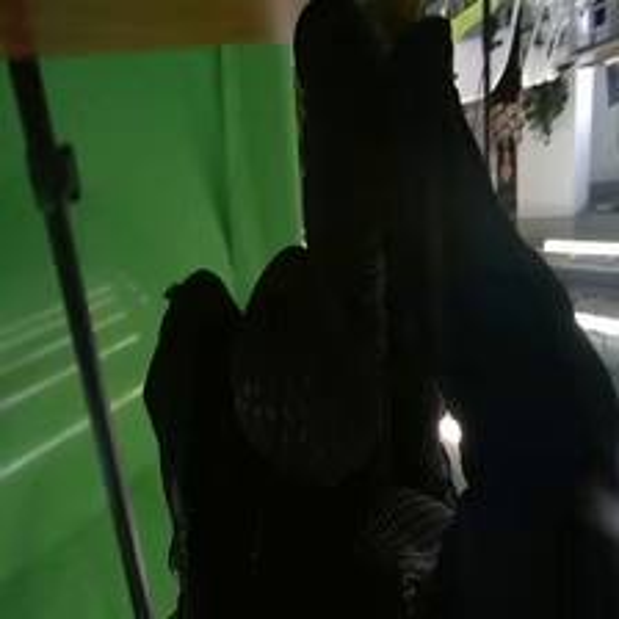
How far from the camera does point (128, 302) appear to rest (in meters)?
1.073

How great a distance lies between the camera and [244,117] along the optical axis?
1.278 meters

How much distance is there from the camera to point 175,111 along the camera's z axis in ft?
3.754

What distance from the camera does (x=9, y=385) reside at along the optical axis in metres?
0.911

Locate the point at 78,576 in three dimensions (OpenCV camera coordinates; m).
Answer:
(-0.785, 0.508, 1.038)

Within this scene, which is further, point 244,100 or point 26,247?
point 244,100

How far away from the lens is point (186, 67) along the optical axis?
1168 mm

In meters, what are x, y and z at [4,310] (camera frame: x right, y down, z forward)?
(-0.891, 0.006, 0.896)

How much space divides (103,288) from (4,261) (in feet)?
0.788

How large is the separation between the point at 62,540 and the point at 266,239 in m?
0.924

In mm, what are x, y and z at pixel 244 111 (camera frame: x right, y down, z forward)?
(-278, -451, 1277)

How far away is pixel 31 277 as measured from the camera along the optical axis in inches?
36.59

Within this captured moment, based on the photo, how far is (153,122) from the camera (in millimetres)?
1097

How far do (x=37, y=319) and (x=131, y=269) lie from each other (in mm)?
266

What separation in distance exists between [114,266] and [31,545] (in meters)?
0.540

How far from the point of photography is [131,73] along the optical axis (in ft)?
3.443

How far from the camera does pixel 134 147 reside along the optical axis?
1063mm

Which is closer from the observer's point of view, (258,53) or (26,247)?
(26,247)

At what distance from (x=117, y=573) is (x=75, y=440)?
31.2cm

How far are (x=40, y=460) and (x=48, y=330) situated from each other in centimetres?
22.9
